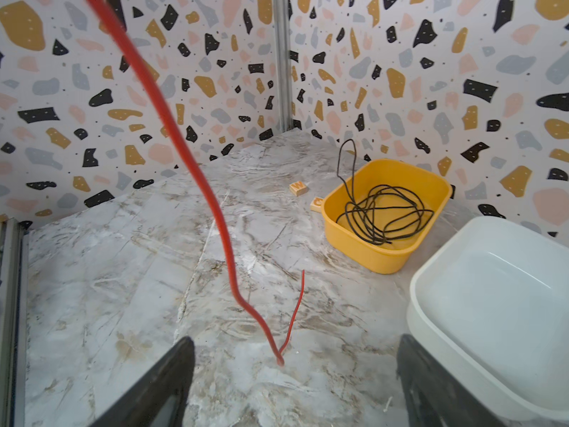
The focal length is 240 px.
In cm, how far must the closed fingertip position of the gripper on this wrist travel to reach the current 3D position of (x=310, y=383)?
22.7

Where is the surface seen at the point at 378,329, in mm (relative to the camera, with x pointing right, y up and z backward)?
(125, -144, -315)

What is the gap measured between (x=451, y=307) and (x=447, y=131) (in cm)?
32.9

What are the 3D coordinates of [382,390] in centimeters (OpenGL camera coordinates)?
(11.1, -18.6, -26.7)

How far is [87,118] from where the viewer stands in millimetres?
538

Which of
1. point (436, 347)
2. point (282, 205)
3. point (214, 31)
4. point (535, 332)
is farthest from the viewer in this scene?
point (214, 31)

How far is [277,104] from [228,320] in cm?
67.2

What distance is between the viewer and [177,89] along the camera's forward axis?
615 mm

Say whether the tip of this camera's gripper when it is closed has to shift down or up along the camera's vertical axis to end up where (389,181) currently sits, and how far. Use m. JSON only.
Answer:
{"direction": "up", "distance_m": 0.116}

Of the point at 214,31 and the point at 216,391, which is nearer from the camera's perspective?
the point at 216,391

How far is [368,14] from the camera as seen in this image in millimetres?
497

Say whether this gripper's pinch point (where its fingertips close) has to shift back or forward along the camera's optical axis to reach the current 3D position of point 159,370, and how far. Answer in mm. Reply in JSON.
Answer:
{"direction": "back", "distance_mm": 17}

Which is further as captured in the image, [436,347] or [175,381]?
[436,347]

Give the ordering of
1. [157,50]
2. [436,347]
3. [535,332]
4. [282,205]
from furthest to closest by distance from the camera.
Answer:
1. [157,50]
2. [282,205]
3. [535,332]
4. [436,347]

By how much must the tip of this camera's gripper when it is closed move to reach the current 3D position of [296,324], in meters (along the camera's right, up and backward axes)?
(0.013, -0.092, -0.233)

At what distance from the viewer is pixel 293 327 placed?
32.5cm

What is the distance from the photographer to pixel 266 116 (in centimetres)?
79.8

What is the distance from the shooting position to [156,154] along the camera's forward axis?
0.651 metres

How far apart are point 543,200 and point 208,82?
2.505ft

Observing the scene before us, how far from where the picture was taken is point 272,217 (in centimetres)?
48.7

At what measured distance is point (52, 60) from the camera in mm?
473

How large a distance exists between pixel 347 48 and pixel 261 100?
11.78 inches

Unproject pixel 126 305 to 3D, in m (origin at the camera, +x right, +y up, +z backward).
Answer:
(-0.231, -0.126, -0.368)

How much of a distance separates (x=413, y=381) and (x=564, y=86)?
1.617ft

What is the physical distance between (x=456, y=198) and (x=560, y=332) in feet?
0.915

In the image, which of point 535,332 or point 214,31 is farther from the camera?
point 214,31

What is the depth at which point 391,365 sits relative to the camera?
28.4 cm
